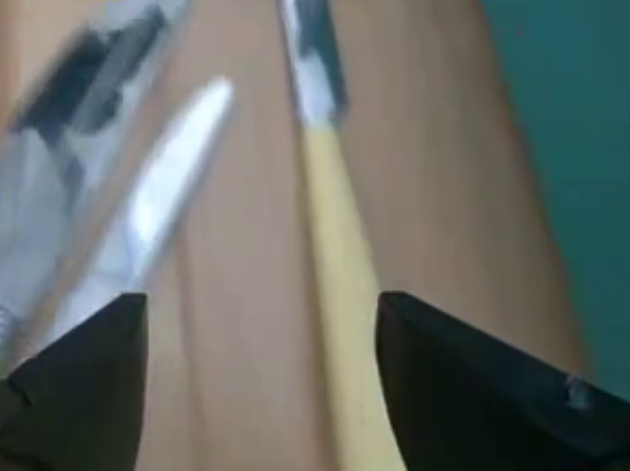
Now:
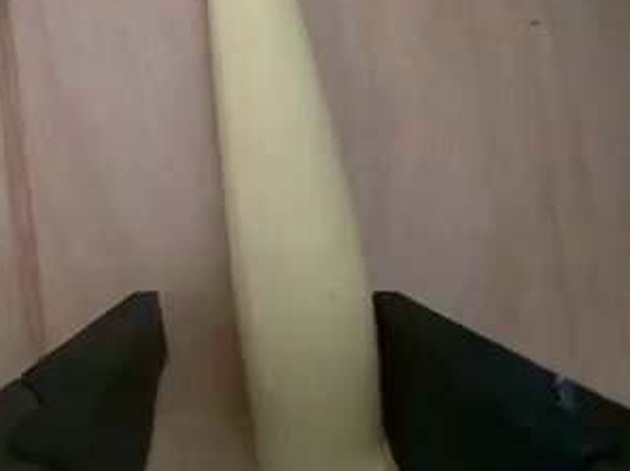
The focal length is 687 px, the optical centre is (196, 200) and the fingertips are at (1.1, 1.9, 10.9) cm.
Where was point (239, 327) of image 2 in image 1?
[331, 415]
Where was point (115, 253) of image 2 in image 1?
[248, 383]
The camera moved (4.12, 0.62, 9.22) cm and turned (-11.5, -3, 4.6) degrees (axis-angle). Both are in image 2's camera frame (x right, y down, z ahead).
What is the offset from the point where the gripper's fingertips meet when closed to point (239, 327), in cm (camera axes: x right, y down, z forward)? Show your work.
Same point in image 1: (331, 415)
Lens distortion: small
With the camera's turn undone = (331, 415) rotated by (11.5, 3, -4.6) degrees = (374, 260)
Disparity in x = 374 - 239 = 135 px
Pixels from centre = 374 - 196 = 178 px
Depth = (focal length · move right - pixels from centre · move ahead) / disparity = (687 · 4.12 - 178 · 9.22) / 135 = (2830.44 - 1641.16) / 135 = 1189.28 / 135 = 8.8 cm
Right of the camera = (x - centre x) · depth / focal length = (239 - 196) · 8.8 / 687 = 0.6 cm
Down from the camera = (y - centre y) · depth / focal length = (327 - 200) · 8.8 / 687 = 1.6 cm
From the fingertips = (right, down, depth) - fingertips = (0.6, 1.6, 8.8) - (1.1, 1.9, 10.9) = (-0.5, -0.3, -2.1) cm
Between the fingers? yes
